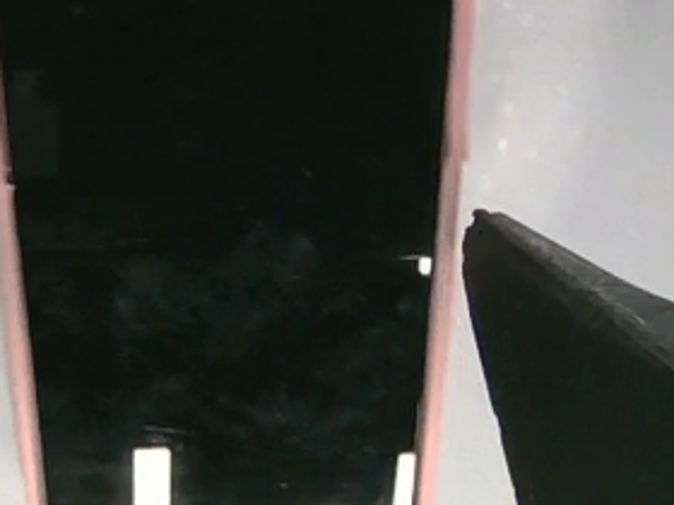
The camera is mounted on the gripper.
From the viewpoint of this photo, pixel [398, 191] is 6.1 in away.
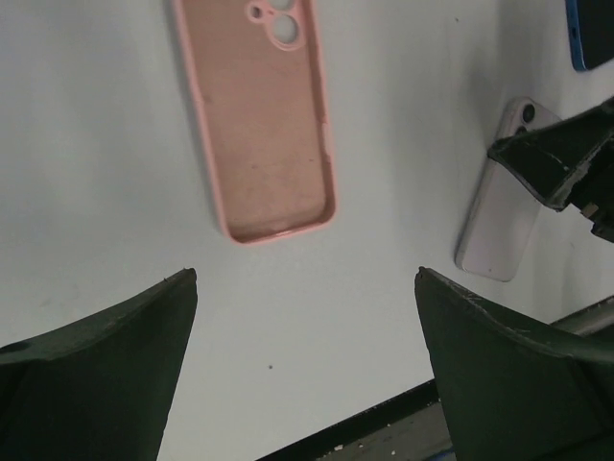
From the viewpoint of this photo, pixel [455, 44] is 10.2 in away.
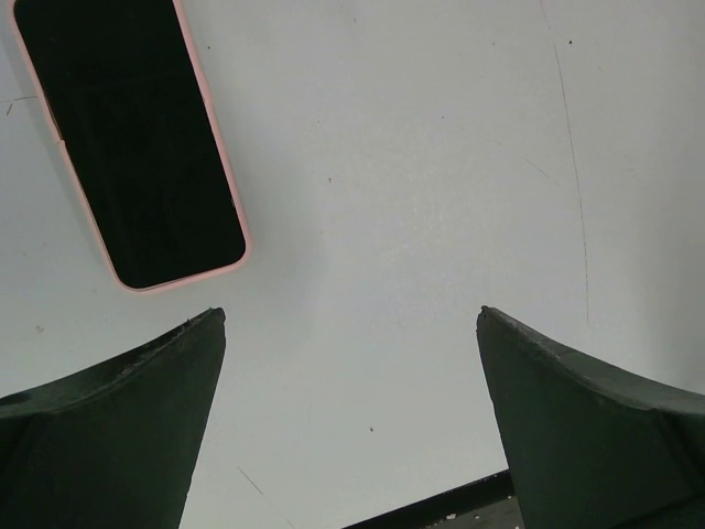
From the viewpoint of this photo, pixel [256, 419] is 10.5 in away.
